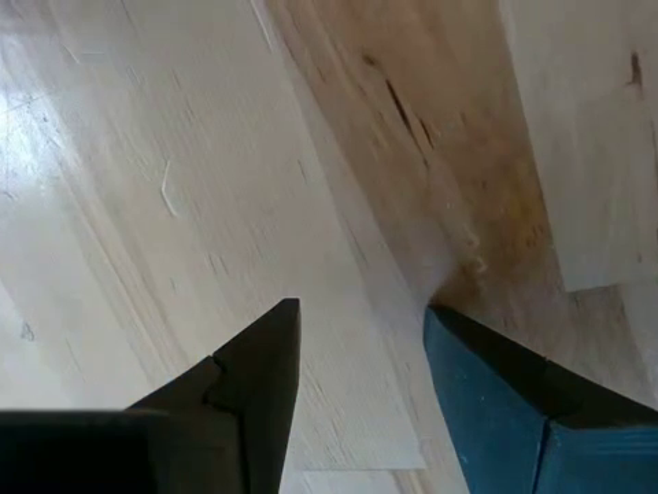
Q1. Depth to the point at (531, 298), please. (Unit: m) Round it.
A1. 0.10 metres

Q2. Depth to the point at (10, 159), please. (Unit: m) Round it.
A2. 0.13 metres

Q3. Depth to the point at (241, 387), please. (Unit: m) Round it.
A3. 0.06 metres

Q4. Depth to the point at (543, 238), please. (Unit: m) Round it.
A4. 0.09 metres

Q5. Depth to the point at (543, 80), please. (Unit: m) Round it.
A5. 0.08 metres

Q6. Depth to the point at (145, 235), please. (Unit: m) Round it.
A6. 0.12 metres

